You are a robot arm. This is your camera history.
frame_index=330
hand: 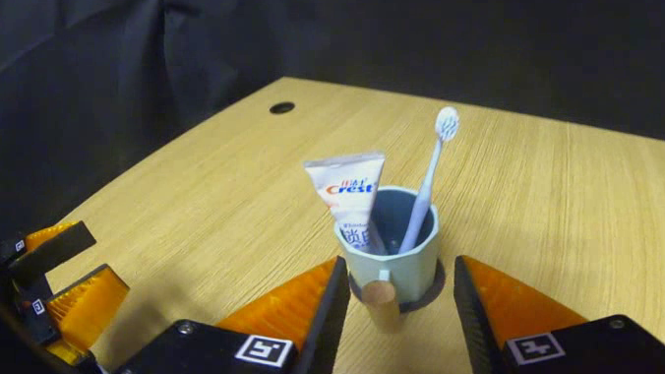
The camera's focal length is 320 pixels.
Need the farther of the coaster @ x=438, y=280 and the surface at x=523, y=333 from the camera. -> the coaster @ x=438, y=280
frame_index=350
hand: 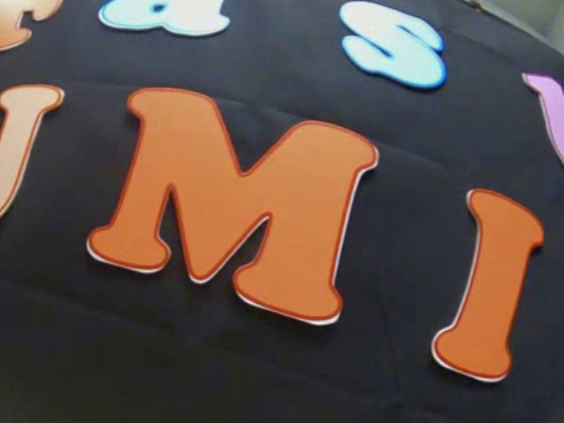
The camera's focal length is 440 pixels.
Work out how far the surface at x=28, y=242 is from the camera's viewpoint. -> roughly 0.529 m
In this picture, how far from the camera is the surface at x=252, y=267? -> roughly 0.542 m
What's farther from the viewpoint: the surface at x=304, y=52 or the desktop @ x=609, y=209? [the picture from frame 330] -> the surface at x=304, y=52
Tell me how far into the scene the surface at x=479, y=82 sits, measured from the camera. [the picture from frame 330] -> roughly 0.440 m
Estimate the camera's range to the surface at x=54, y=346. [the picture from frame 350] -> roughly 0.494 m
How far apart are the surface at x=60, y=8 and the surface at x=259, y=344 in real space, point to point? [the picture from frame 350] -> roughly 0.727 m
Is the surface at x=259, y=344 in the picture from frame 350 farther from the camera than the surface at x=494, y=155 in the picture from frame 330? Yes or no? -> yes
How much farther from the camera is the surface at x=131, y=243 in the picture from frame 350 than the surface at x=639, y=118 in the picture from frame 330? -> 0.238 m
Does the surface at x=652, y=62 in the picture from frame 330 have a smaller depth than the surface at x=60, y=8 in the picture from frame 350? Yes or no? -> yes
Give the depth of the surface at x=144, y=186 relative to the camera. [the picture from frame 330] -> roughly 0.495 m
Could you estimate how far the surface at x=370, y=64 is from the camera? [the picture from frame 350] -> roughly 0.646 m
